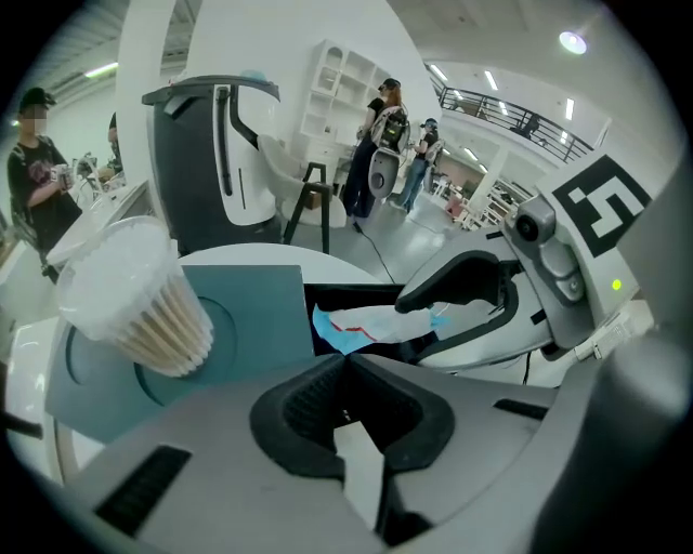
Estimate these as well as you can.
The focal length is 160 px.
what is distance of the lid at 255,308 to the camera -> 0.12 meters.
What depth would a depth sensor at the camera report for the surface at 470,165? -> 4.17 meters.
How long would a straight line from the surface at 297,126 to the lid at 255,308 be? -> 2.44 meters.
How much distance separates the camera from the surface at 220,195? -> 0.74 meters.
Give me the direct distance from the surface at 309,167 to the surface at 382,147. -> 0.95 meters.
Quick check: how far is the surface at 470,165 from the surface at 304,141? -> 5.80 meters.
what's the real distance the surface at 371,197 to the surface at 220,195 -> 1.66 meters.
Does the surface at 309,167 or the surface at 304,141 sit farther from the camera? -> The surface at 304,141.
